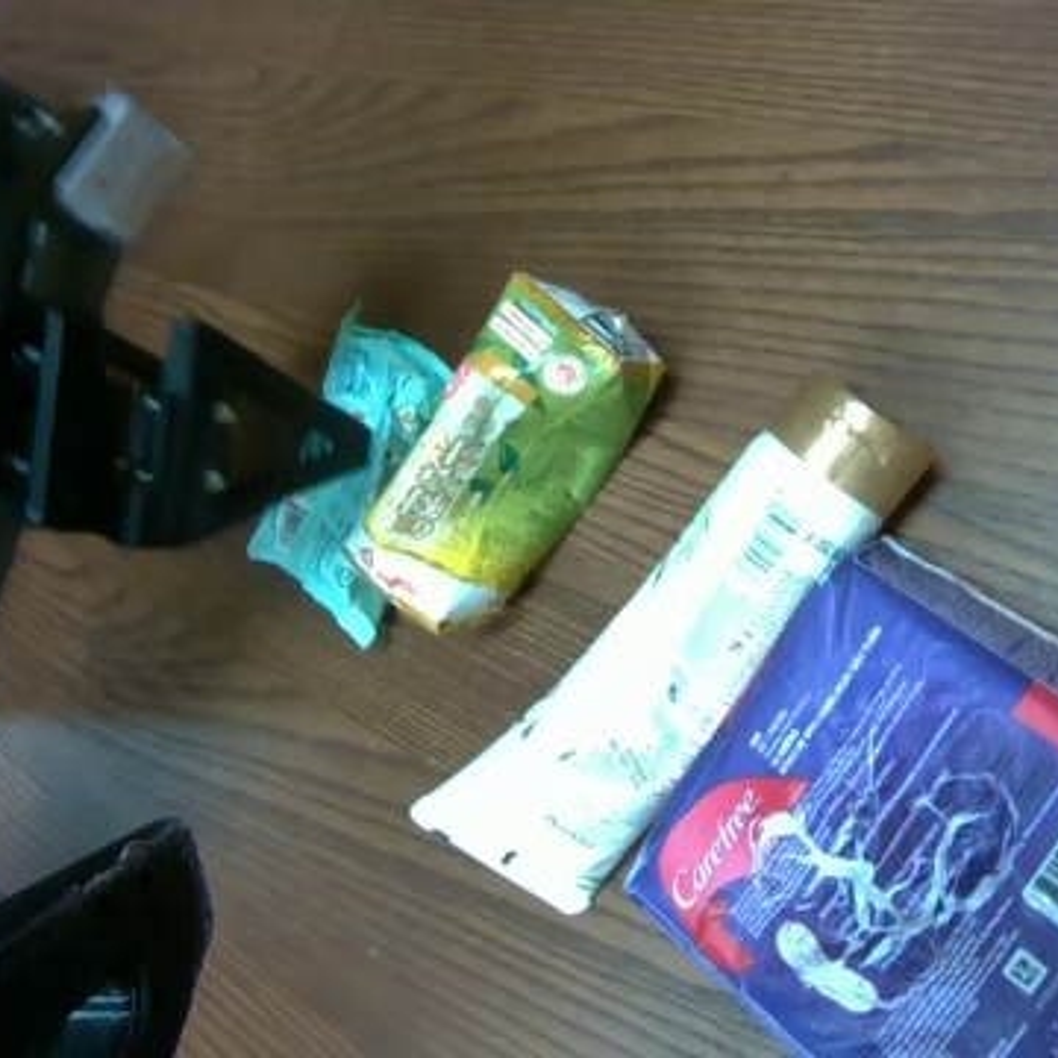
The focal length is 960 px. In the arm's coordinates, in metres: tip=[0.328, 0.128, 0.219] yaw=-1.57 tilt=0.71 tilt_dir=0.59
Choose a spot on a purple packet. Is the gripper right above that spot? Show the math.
Purple packet: at (921, 797)
Spot straight below the gripper: (946, 748)
Gap right in the image ≈ -0.007 m
Gap up in the image ≈ -0.012 m
Image right, in the arm's axes = (cos(yaw), sin(yaw)) = (cos(-1.57), sin(-1.57)) = (0.001, -1.000)
Image up, in the arm's axes = (-sin(yaw), cos(yaw)) = (1.000, 0.001)
Move = gap right × image right + gap up × image up = -0.007 × (0.001, -1.000) + (-0.012) × (1.000, 0.001) = (-0.012, 0.007) m
New position = tip + move = (0.328, 0.128) + (-0.012, 0.007) = (0.316, 0.135) m
Length of the move = √((-0.012)² + 0.007²) = 0.014 m
Lined up (within 0.02 m)? 0.014 < 0.02, so yes
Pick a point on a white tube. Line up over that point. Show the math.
White tube: at (542, 809)
Spot straight below the gripper: (946, 748)
Gap right in the image ≈ -0.135 m
Gap up in the image ≈ -0.027 m
Image right, in the arm's axes = (cos(yaw), sin(yaw)) = (cos(-1.57), sin(-1.57)) = (0.001, -1.000)
Image up, in the arm's axes = (-sin(yaw), cos(yaw)) = (1.000, 0.001)
Move = gap right × image right + gap up × image up = -0.135 × (0.001, -1.000) + (-0.027) × (1.000, 0.001) = (-0.027, 0.135) m
New position = tip + move = (0.328, 0.128) + (-0.027, 0.135) = (0.301, 0.263) m
Length of the move = √((-0.027)² + 0.135²) = 0.138 m
Already lined up (within 0.02 m)? 0.138 ≥ 0.02, so no
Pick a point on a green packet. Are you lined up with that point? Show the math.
Green packet: at (386, 380)
Spot straight below the gripper: (946, 748)
Gap right in the image ≈ -0.228 m
Gap up in the image ≈ 0.137 m
Image right, in the arm's axes = (cos(yaw), sin(yaw)) = (cos(-1.57), sin(-1.57)) = (0.001, -1.000)
Image up, in the arm's axes = (-sin(yaw), cos(yaw)) = (1.000, 0.001)
Move = gap right × image right + gap up × image up = -0.228 × (0.001, -1.000) + 0.137 × (1.000, 0.001) = (0.137, 0.228) m
New position = tip + move = (0.328, 0.128) + (0.137, 0.228) = (0.465, 0.356) m
Length of the move = √(0.137² + 0.228²) = 0.266 m
Lined up (within 0.02 m)? 0.266 ≥ 0.02, so no
